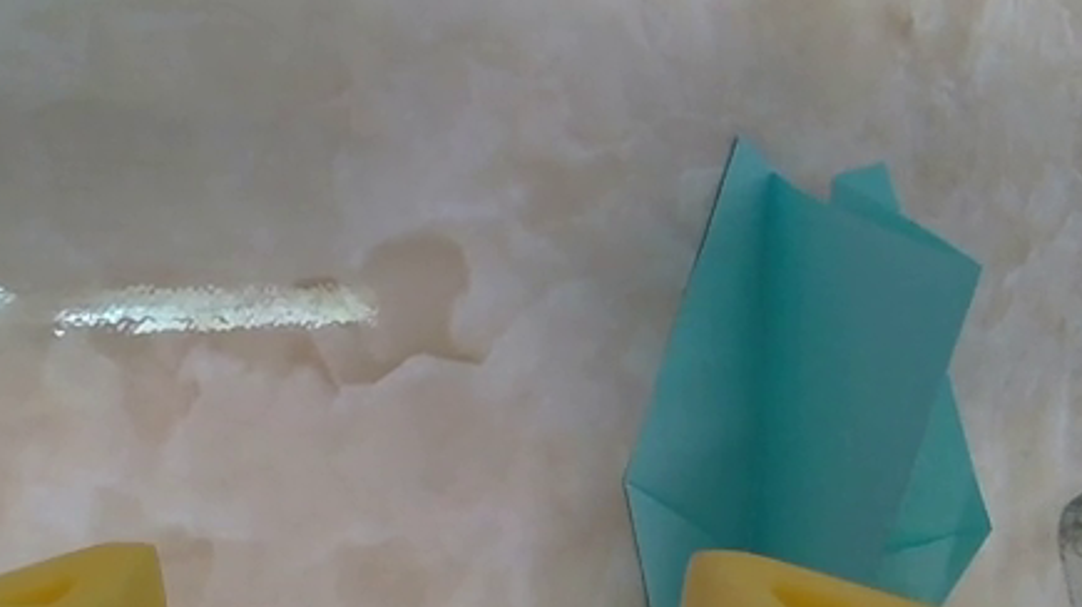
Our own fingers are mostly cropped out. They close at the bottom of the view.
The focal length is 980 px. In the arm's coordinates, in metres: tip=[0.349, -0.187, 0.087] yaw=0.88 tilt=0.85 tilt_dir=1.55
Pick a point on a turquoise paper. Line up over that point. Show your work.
Turquoise paper: pixel (799, 441)
Spot straight below the gripper: (107, 474)
Offset right in the image: about 0.174 m
Offset up in the image: about -0.012 m (as if seen from straight overhead; perspective puts the point's pixel above the landing spot)
Image right, in the arm's axes = (cos(yaw), sin(yaw)) = (cos(0.88), sin(0.88)) = (0.637, 0.771)
Image up, in the arm's axes = (-sin(yaw), cos(yaw)) = (-0.771, 0.637)
Move = offset right * image right + offset up * image up = 0.174 * (0.637, 0.771) + (-0.012) * (-0.771, 0.637) = (0.120, 0.127) m
Target = tip + move = (0.349, -0.187) + (0.120, 0.127) = (0.469, -0.060) m
Length of the move = sqrt(0.120^2 + 0.127^2) = 0.175 m
Lined up before the move (within 0.02 m)? 0.175 >= 0.02, so no
